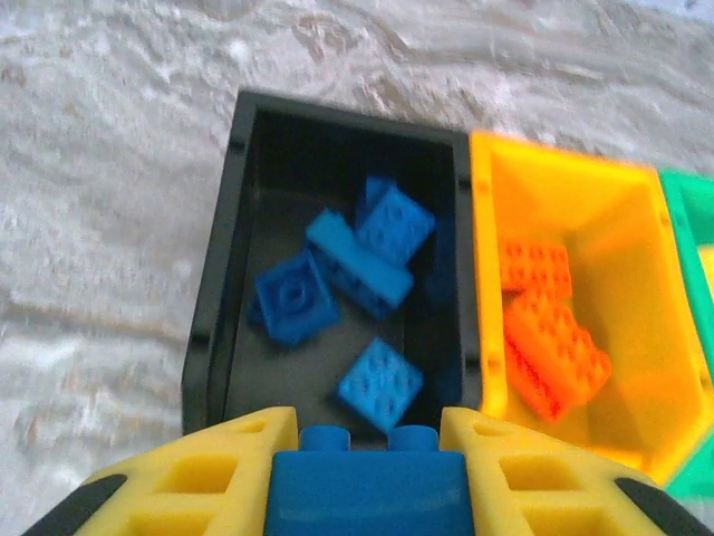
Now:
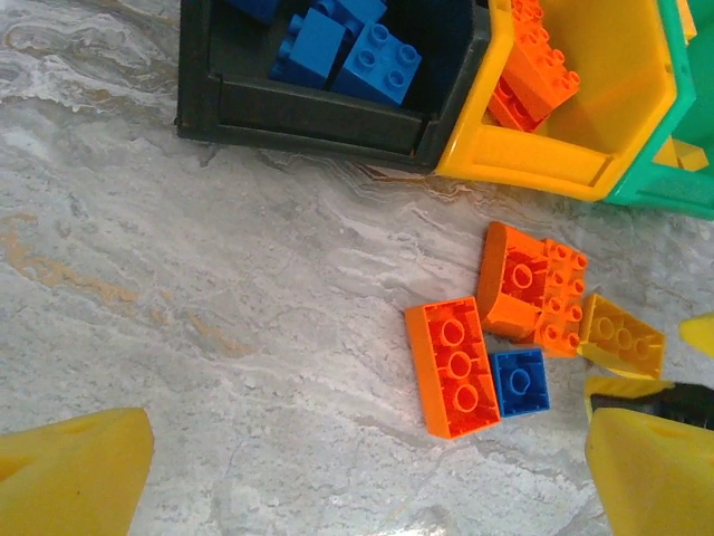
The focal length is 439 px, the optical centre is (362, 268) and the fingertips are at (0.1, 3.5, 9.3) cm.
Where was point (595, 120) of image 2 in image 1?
[632, 406]
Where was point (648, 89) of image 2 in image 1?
[685, 399]
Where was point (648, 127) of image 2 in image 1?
[688, 447]
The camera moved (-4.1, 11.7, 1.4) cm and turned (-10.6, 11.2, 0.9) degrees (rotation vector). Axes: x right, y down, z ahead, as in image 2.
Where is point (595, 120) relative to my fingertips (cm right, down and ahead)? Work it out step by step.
In image 1: (632, 406)
Lens distortion: small
With the camera's turn undone = (632, 406) rotated by (10.6, -11.2, -0.9) degrees = (519, 309)
Disparity in y = 309 − 120 = 189 px
Pixels from centre = 309 − 268 = 41 px
Depth = (focal length × move down − pixels from centre × move ahead) / disparity = (439 × 11.7 − 41 × 1.4) / 189 = (5136.3 − 57.4) / 189 = 5078.9 / 189 = 26.9 cm
Right of the camera ≈ 14.4 cm
Down from the camera ≈ -9.2 cm
Offset = (right, down, depth) − fingertips = (14.4, -9.2, 26.9) − (0.1, 3.5, 9.3) = (14.3, -12.7, 17.6) cm
Between the fingers? no
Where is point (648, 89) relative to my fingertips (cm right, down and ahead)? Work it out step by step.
In image 1: (685, 399)
Lens distortion: small
With the camera's turn undone = (685, 399) rotated by (10.6, -11.2, -0.9) degrees = (561, 301)
Disparity in y = 301 − 89 = 212 px
Pixels from centre = 301 − 268 = 33 px
Depth = (focal length × move down − pixels from centre × move ahead) / disparity = (439 × 11.7 − 33 × 1.4) / 212 = (5136.3 − 46.2) / 212 = 5090.1 / 212 = 24.0 cm
Right of the camera ≈ 15.9 cm
Down from the camera ≈ -9.9 cm
Offset = (right, down, depth) − fingertips = (15.9, -9.9, 24.0) − (0.1, 3.5, 9.3) = (15.8, -13.4, 14.7) cm
Between the fingers? no
